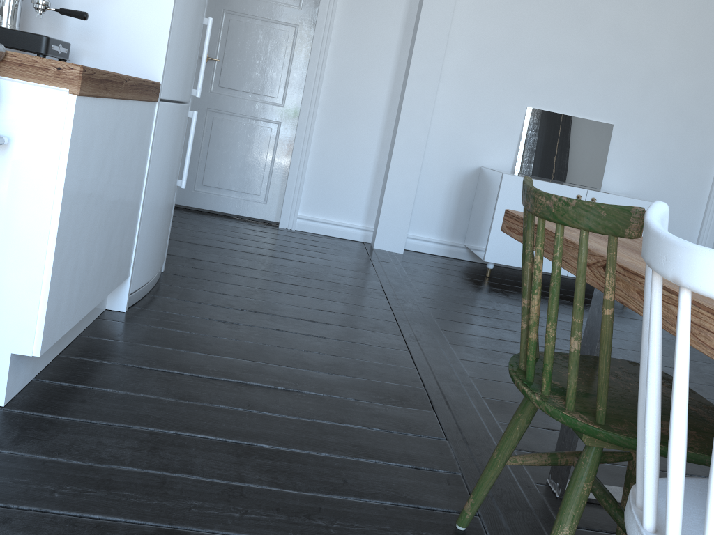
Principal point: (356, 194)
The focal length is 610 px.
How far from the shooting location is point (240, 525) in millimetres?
1287

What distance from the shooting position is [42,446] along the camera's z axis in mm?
1427

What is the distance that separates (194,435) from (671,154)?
14.4 feet

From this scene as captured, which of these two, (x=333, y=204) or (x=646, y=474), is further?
(x=333, y=204)

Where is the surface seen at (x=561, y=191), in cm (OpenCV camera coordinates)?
(139, -2, 416)

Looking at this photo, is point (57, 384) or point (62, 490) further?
point (57, 384)

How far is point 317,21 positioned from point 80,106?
3.11m

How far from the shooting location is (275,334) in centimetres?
241

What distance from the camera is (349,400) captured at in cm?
196

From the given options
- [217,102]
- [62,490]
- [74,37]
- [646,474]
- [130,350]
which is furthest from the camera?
[217,102]

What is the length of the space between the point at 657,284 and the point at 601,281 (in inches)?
15.3

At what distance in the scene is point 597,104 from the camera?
4.68m

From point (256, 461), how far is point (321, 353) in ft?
2.58

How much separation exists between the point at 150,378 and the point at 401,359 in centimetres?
98

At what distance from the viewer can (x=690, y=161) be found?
4793 millimetres

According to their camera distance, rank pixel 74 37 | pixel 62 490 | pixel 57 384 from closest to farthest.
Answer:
1. pixel 62 490
2. pixel 57 384
3. pixel 74 37

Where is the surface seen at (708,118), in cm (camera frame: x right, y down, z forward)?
(273, -59, 476)

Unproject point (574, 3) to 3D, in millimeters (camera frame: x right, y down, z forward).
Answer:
(1615, -1423, 4565)

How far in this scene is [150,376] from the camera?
1.86 m

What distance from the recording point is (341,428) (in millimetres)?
1775

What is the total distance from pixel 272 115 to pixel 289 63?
396mm

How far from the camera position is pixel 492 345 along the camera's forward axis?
2.81 meters

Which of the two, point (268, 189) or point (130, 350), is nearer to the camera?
point (130, 350)
